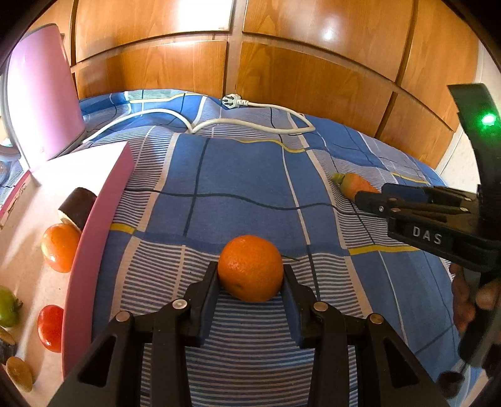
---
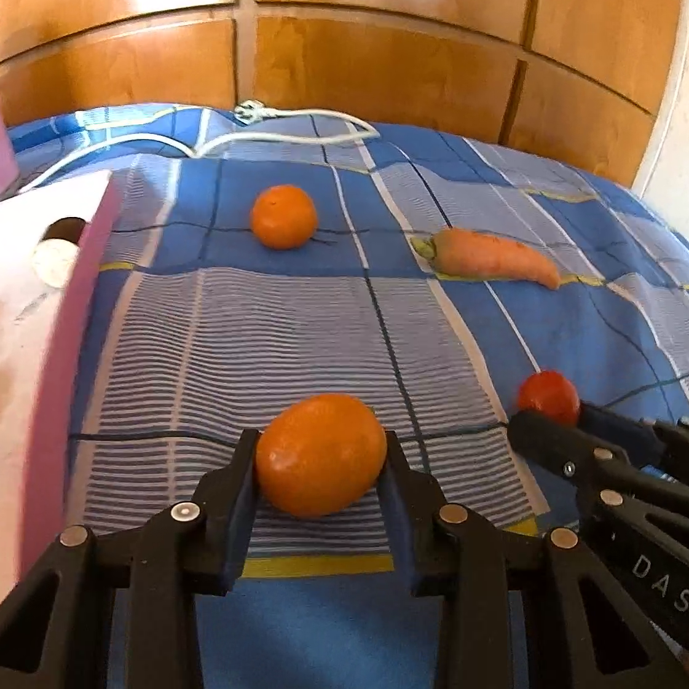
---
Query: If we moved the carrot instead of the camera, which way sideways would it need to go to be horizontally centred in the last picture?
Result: left
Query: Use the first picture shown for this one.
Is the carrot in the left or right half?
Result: right
